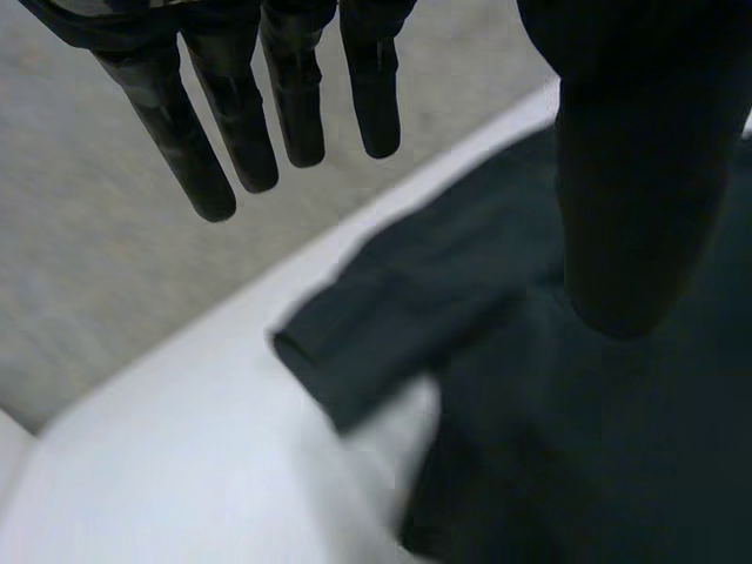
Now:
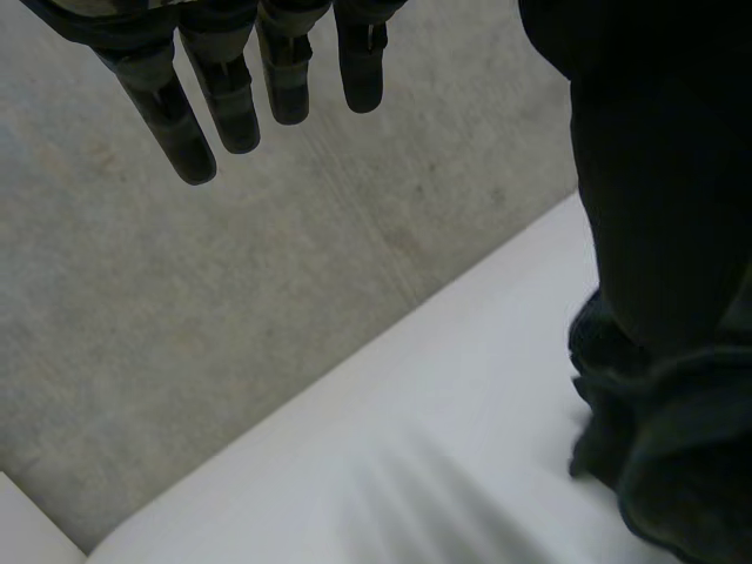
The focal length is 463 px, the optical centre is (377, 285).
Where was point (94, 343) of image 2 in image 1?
[26, 243]
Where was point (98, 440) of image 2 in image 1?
[37, 335]
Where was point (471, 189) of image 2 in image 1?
[401, 110]
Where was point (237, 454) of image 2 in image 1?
[176, 348]
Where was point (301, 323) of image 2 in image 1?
[234, 231]
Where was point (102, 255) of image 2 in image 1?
[27, 154]
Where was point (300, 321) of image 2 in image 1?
[233, 229]
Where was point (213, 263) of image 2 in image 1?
[145, 169]
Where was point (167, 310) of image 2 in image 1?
[100, 214]
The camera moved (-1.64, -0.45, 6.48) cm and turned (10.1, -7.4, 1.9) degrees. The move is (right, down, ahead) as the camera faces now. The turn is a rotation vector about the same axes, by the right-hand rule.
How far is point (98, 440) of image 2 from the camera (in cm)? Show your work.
Match in image 1: (37, 335)
Lens distortion: small
Corrected for the turn = (37, 335) rotated by (-10.1, 7.4, -1.9) degrees = (115, 422)
Parallax in y = 422 - 440 = -18 px
Pixels from centre = 422 - 285 = 137 px
Depth = (focal length × move down - pixels from centre × move ahead) / parallax = (463 × (-0.45) - 137 × 6.48) / (-18) = (-208.35 - 887.76) / (-18) = -1096.11 / (-18) = 60.9 cm
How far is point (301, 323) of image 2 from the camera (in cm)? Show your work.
Match in image 1: (234, 231)
Lens distortion: small
Corrected for the turn = (234, 231) rotated by (-10.1, 7.4, -1.9) degrees = (298, 317)
Parallax in y = 317 - 323 = -6 px, too small to triangulate
Depth ≈ 66.9 cm
